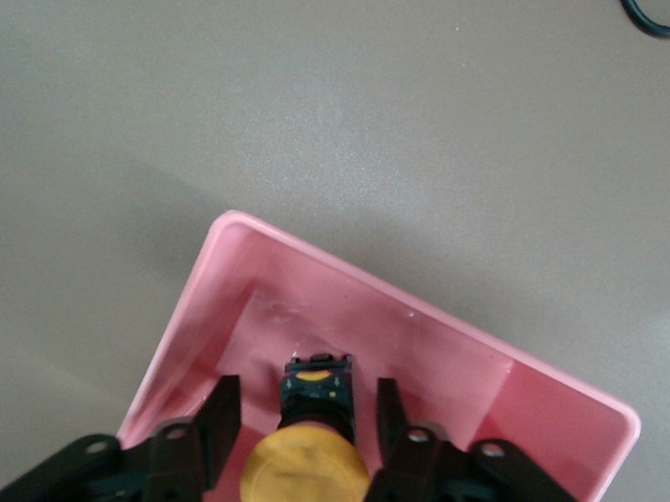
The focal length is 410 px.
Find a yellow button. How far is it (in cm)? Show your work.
Location: (304, 462)
Opposite edges: (246, 463), (363, 463)
Size in the image = 363 - 246 = 117 px
True size ~ 3.4 cm
Distance from the camera = focal length * true size / size in the image = 410 * 3.4 / 117 = 11.9 cm
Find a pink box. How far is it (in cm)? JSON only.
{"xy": [266, 298], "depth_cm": 19.4}
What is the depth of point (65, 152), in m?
0.193
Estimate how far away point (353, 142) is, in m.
0.189
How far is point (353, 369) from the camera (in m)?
0.195
